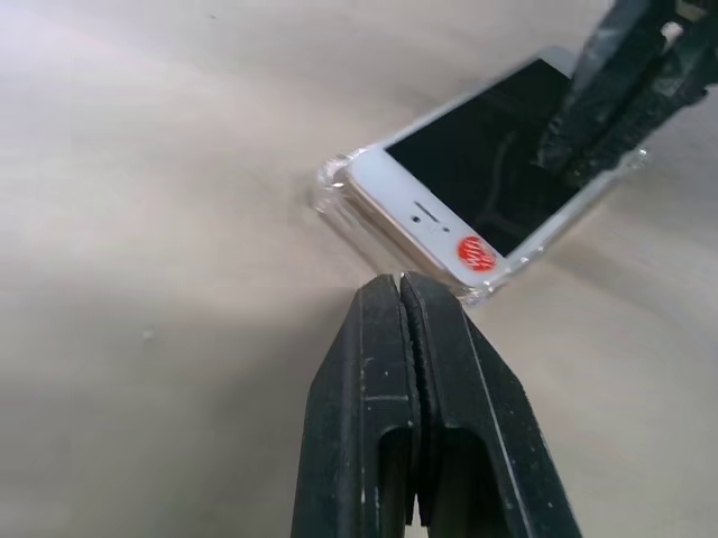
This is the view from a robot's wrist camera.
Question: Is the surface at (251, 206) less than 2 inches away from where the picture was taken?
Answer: no

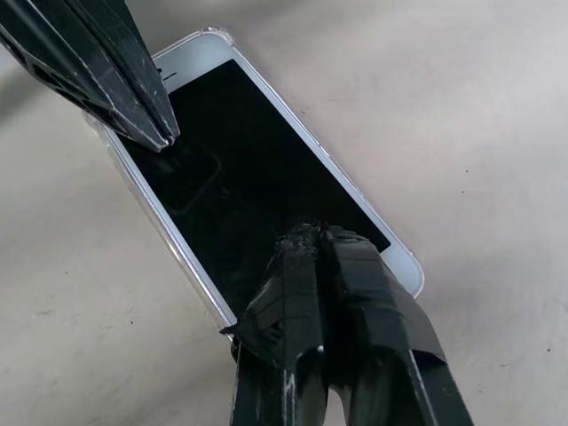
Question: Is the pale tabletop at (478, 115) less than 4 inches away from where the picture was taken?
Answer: no

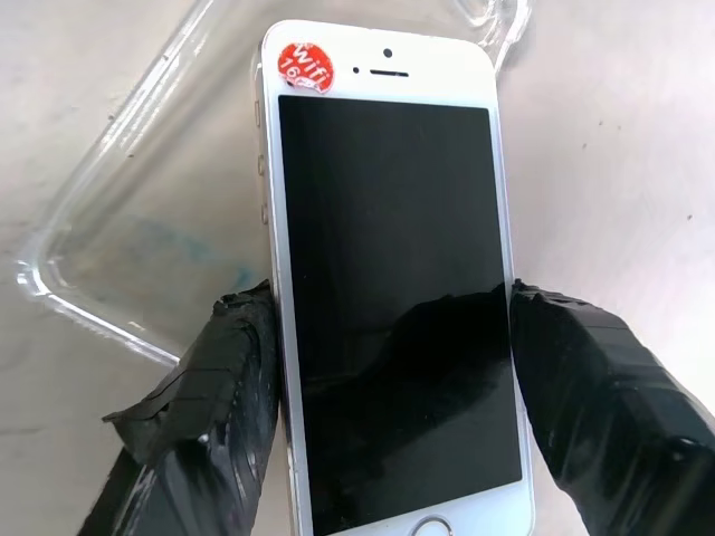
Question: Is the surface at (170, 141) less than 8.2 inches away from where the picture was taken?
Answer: yes

